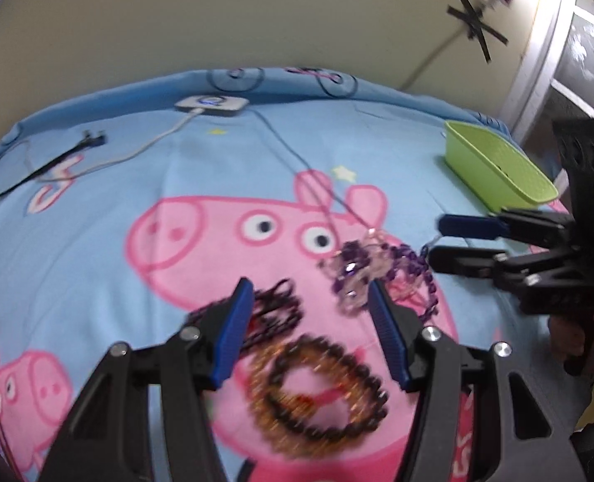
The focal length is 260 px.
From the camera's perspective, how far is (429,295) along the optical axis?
0.543ft

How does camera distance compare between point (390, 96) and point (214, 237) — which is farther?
point (390, 96)

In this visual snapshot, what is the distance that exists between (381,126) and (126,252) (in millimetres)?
358

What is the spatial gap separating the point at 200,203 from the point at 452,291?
0.692ft

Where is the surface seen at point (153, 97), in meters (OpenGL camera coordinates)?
(-0.211, 0.202, -0.285)

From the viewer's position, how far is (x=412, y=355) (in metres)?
0.070

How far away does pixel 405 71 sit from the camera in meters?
0.371

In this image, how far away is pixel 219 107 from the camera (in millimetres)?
289

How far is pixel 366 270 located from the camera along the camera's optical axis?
0.556ft

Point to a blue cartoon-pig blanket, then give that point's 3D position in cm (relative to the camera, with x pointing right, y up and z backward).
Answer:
(99, 195), at (-18.5, 3.9, -18.2)

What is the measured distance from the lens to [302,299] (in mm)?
155

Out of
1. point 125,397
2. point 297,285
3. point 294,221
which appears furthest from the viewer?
point 294,221

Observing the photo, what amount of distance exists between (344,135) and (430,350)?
28.4cm

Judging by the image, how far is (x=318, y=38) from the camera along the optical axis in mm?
302

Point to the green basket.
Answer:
[497, 170]

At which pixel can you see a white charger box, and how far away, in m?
(212, 106), 0.290 m

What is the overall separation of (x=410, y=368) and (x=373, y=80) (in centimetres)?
46.3

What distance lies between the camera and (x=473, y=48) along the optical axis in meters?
0.328

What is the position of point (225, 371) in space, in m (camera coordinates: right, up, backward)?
(-0.024, -0.043, -0.074)

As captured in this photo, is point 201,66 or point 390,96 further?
point 390,96
